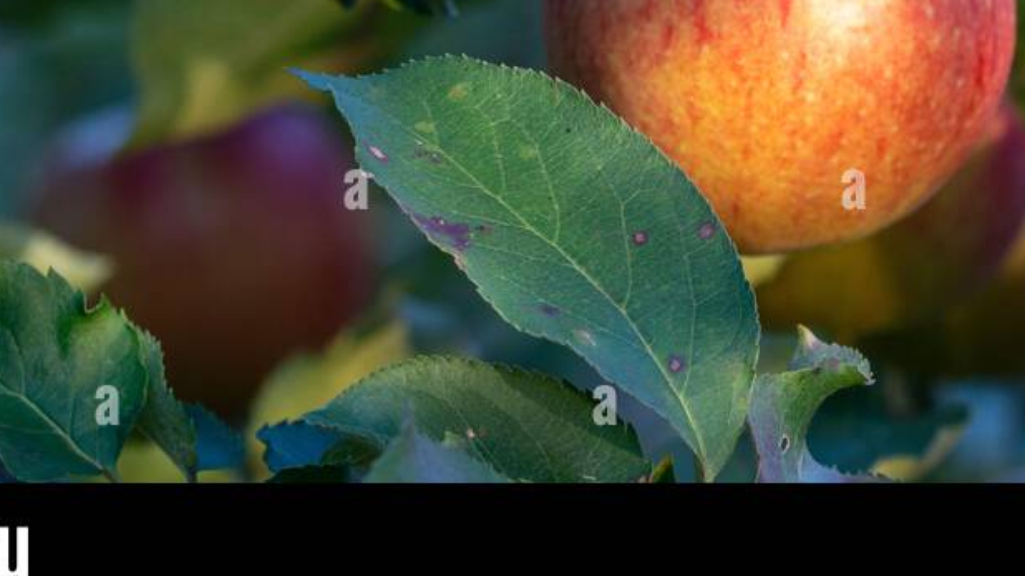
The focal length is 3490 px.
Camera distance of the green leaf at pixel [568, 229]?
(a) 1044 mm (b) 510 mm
(b)

